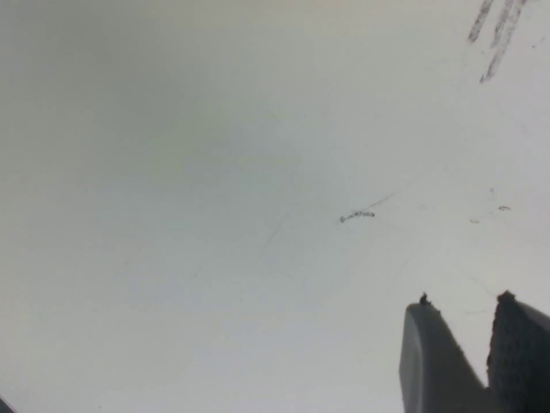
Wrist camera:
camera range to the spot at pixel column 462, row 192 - 24.1 cm.
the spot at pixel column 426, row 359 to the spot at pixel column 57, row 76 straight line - 30.0 cm.
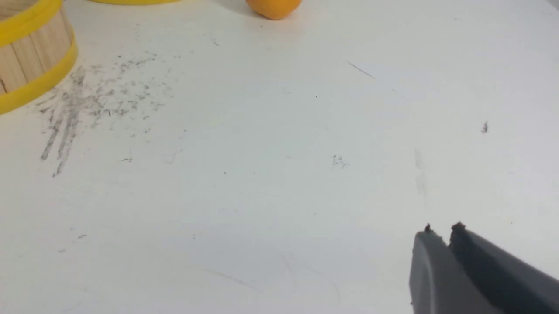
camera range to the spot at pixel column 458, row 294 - 8.4 cm.
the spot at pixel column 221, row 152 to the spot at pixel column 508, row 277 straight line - 25.2 cm.
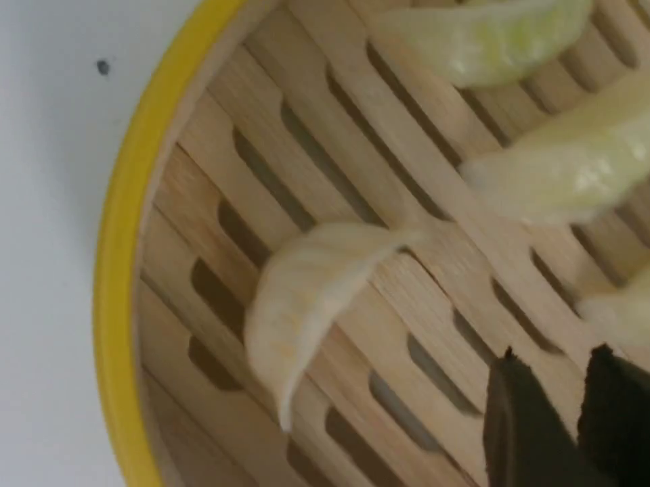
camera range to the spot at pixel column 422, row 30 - 15.3 cm.
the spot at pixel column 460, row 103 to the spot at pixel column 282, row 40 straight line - 5.0 cm.
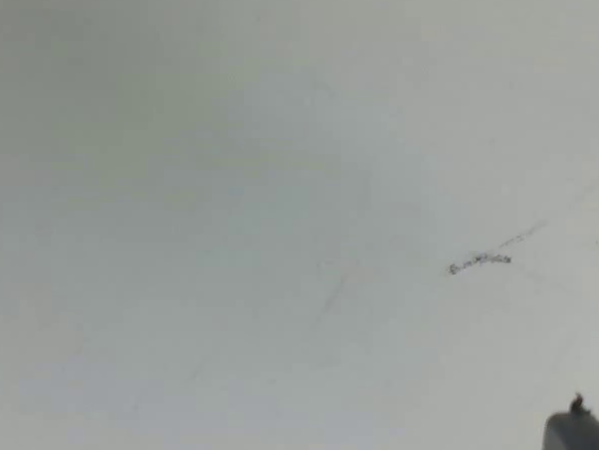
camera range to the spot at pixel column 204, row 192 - 28.2 cm.
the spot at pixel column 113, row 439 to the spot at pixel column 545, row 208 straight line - 14.1 cm.
